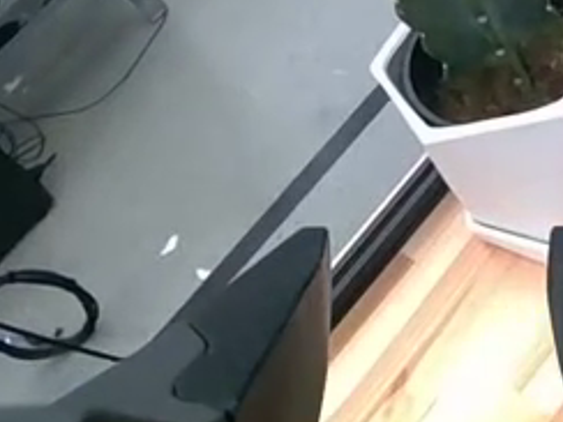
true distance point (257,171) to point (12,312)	2.7 ft
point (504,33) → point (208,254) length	5.5 ft
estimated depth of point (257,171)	6.8 ft
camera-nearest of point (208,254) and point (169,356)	point (169,356)
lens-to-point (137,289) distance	6.8 ft
